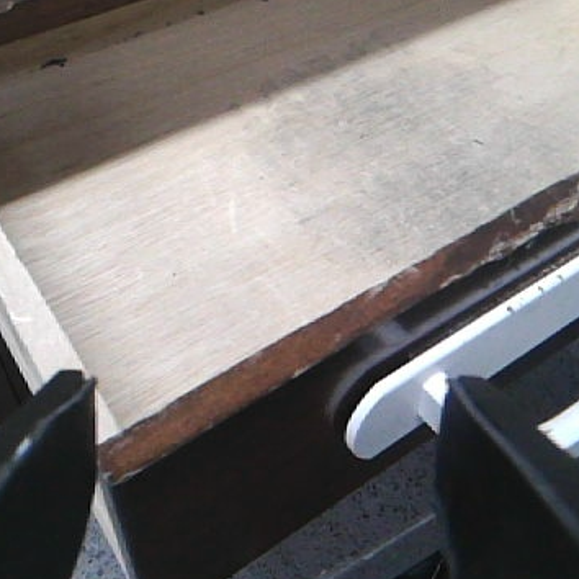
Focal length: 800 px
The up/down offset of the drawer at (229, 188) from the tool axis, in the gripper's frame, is 0.031 metres down.
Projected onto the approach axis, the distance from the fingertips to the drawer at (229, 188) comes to 0.192 metres.
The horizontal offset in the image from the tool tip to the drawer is 0.012 metres left.
